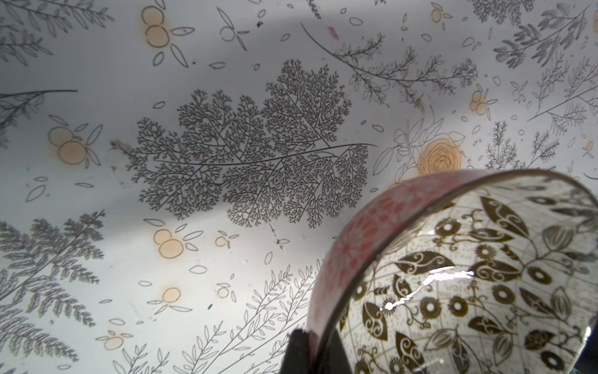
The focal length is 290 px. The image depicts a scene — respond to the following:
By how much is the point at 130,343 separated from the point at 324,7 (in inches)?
7.75

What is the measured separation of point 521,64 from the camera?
21.1 cm

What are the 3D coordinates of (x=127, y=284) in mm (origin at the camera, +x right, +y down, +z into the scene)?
(-86, 46, 152)

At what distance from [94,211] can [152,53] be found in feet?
0.243

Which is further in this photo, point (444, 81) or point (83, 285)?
point (444, 81)

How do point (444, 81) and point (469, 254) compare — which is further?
point (444, 81)

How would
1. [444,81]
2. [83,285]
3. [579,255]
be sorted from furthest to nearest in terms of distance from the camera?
[444,81] > [83,285] > [579,255]

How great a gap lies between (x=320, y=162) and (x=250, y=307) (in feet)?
0.299

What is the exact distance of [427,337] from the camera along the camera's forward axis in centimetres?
13.8

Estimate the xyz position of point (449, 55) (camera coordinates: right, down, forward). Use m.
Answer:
(0.101, -0.083, 0.188)

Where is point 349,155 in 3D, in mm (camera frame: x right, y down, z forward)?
(32, -19, 179)

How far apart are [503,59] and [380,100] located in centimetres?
11.0

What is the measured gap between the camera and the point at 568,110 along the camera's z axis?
0.239 metres

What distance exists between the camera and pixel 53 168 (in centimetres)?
13.2

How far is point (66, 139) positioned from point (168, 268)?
0.073 metres

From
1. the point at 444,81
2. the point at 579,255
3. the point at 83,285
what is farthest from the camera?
the point at 444,81

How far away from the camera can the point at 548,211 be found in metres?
0.107

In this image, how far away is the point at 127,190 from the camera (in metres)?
0.143

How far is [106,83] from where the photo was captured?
0.132 meters

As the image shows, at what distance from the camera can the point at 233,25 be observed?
14.3cm

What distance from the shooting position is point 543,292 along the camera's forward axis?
12.1cm

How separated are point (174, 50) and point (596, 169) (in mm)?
374

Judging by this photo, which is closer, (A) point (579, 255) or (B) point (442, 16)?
(A) point (579, 255)
